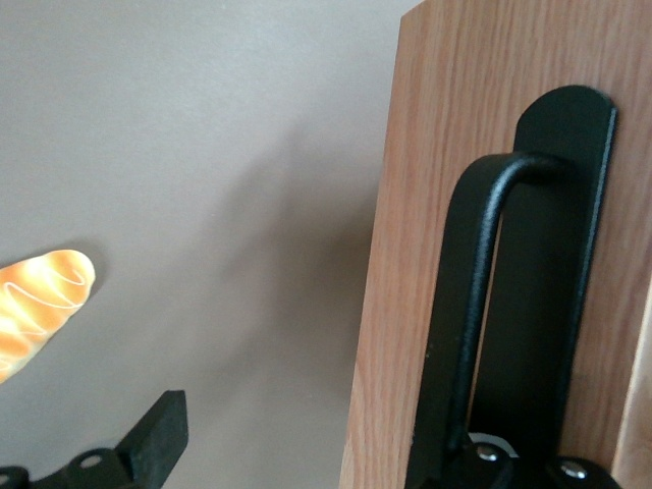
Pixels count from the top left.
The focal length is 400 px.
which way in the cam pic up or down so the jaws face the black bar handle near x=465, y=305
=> Up.
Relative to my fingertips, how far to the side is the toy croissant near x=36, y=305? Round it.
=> 18 cm left.
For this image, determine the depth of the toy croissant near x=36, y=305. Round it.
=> 26 cm.
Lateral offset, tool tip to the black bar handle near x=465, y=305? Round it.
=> 5 cm right.
